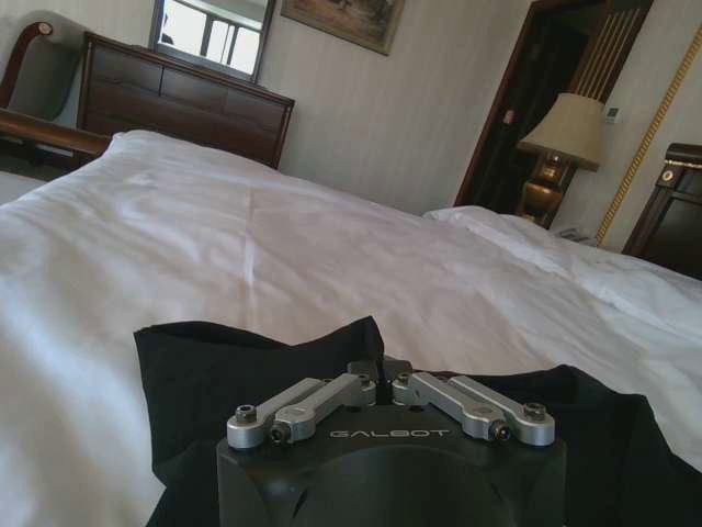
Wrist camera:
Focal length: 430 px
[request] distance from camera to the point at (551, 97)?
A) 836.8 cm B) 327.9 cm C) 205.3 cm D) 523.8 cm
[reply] B
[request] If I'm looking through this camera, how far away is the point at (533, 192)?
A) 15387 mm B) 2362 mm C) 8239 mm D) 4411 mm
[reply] B
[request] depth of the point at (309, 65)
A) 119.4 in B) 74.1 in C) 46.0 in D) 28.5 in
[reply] A
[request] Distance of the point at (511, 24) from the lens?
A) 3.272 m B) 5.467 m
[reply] A
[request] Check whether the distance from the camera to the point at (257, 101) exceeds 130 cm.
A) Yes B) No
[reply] A
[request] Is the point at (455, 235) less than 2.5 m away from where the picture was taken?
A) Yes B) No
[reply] A
